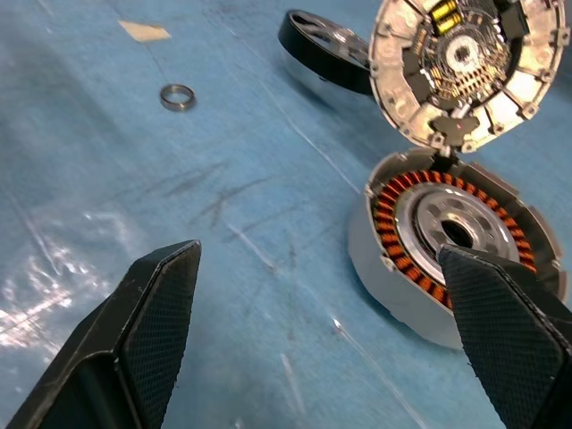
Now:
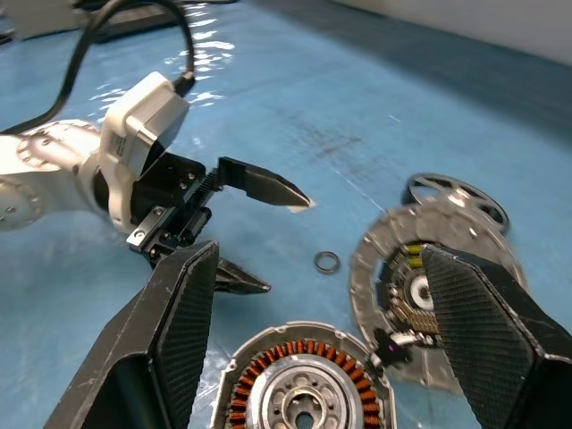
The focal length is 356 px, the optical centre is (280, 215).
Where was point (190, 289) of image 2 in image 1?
on the gripper
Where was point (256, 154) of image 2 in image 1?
out of view
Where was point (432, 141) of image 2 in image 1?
out of view
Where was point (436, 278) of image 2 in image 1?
on the gripper
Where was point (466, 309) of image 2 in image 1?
on the gripper
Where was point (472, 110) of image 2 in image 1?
out of view
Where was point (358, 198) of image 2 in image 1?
[227, 37]
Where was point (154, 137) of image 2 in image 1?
out of view
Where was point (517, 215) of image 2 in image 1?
hidden
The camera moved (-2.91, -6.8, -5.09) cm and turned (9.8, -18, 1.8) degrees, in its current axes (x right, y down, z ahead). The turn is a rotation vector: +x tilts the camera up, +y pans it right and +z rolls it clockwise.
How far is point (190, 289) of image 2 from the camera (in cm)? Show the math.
In image 1: it moves with the camera, so can't triangulate
Estimated depth ≈ 7.7 cm
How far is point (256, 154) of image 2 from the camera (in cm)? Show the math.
In image 1: out of view, so can't triangulate
Estimated depth ≈ 38.2 cm
